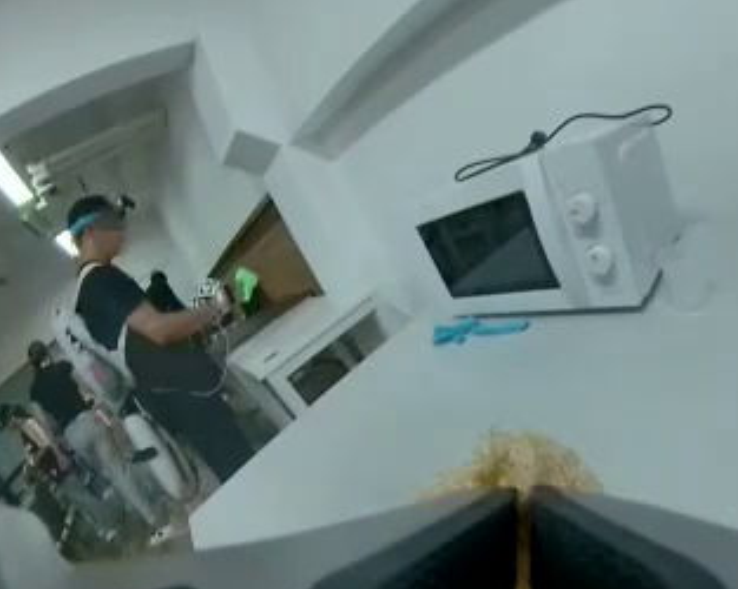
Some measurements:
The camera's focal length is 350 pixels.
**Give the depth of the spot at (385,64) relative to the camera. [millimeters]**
About 1126 mm

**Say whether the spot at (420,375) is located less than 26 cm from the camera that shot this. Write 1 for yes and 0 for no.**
0

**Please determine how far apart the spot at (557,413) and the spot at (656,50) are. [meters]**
About 0.767 m

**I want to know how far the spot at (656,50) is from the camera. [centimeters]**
About 48.5 cm

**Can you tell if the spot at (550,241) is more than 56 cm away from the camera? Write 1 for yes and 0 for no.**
0

